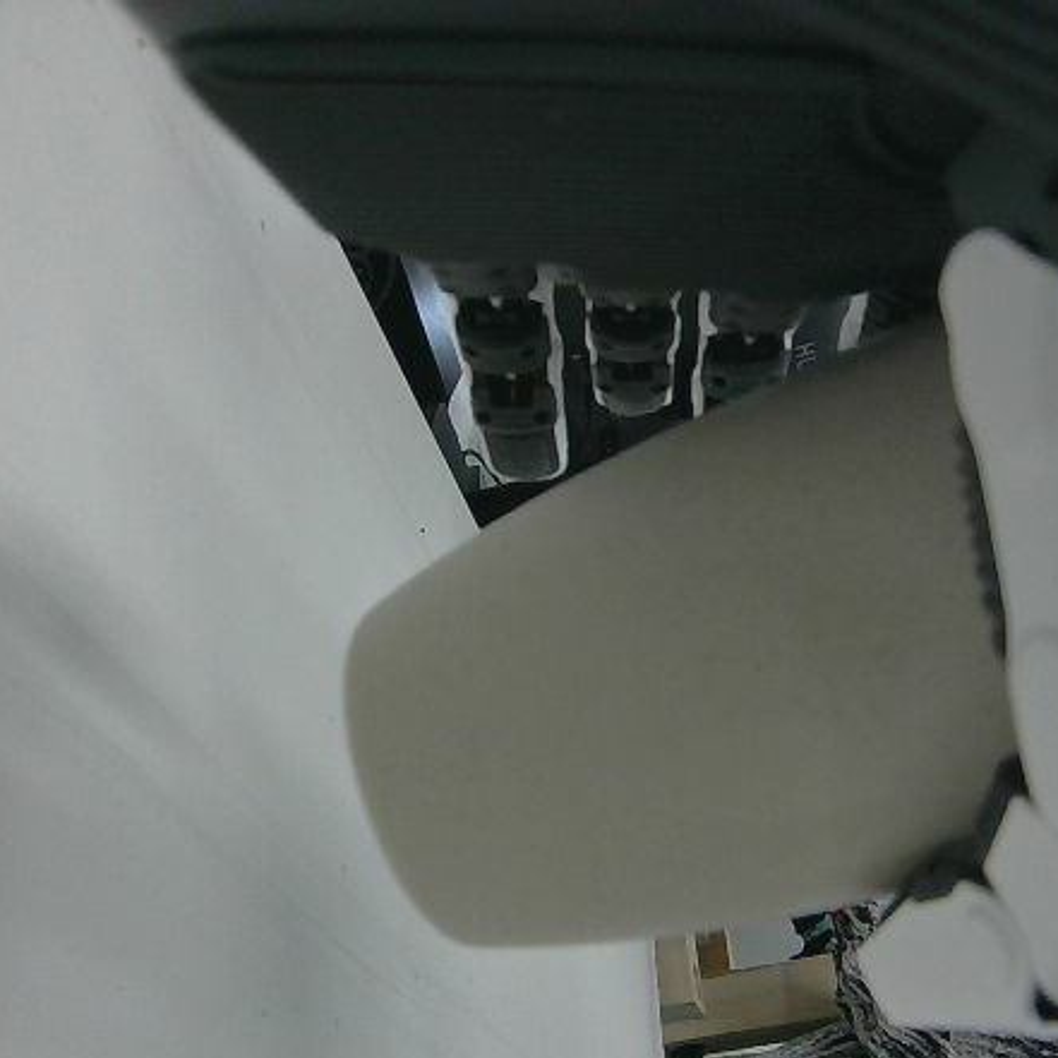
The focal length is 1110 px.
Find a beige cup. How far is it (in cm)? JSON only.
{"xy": [701, 672], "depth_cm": 11.3}
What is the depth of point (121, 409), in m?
0.38
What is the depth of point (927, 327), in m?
0.11
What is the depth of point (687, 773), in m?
0.12
